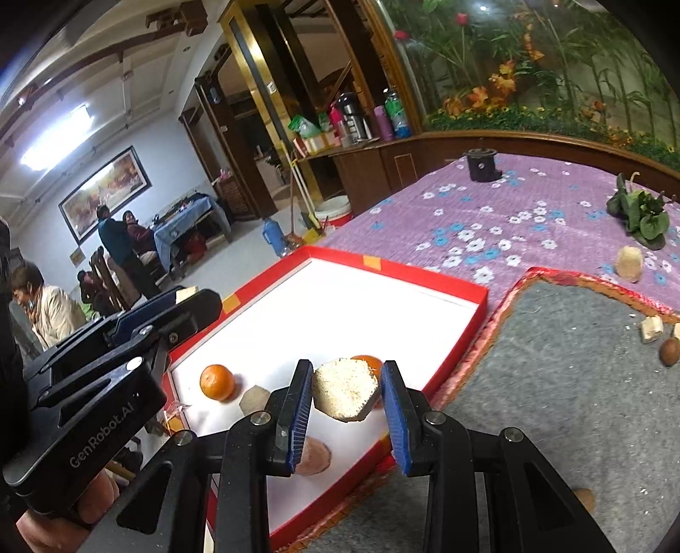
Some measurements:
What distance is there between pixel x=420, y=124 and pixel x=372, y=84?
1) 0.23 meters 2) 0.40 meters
2) 0.40 meters
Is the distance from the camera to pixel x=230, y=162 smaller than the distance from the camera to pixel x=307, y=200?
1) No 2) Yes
1) No
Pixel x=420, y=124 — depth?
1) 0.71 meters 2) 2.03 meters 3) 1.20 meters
3) 1.20 meters
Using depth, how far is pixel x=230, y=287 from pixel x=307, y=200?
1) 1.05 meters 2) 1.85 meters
1) 1.05 meters
